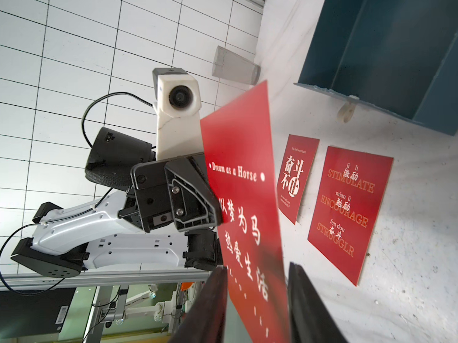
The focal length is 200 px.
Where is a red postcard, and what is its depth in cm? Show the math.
Position in the image: (356, 172)
Opposite edges: (332, 262), (361, 152)
Size in the image = √((361 − 332)² + (262 − 152)²) = 114 px
Real size ≈ 14.0 cm
Distance from the camera = focal length × real size ÷ size in the image = 200 × 14.0 ÷ 114 = 24.6 cm
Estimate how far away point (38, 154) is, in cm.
61.1
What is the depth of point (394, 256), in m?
0.201
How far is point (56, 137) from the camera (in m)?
0.621
